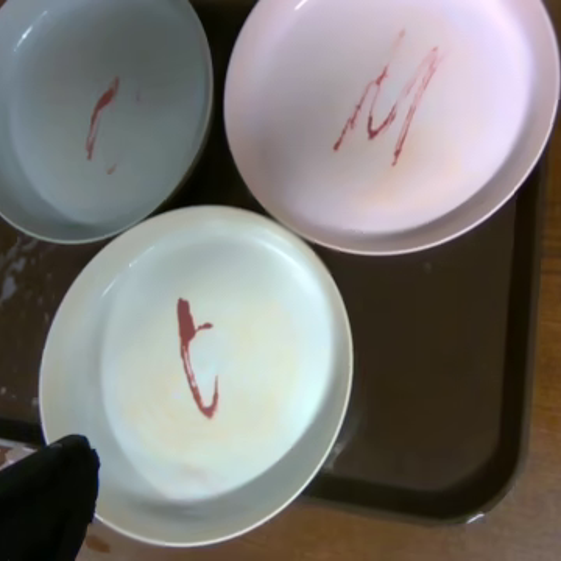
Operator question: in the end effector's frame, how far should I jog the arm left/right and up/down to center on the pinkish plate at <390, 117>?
It's 0.031m right and 0.034m up.
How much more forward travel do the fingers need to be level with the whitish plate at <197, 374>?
0.177m from the fingertips.
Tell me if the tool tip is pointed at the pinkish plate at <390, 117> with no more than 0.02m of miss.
no
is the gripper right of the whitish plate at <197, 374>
yes
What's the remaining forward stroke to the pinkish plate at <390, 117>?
Around 0.240m forward.
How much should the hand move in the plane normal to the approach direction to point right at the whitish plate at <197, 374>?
You'd move 0.083m left and 0.106m down.
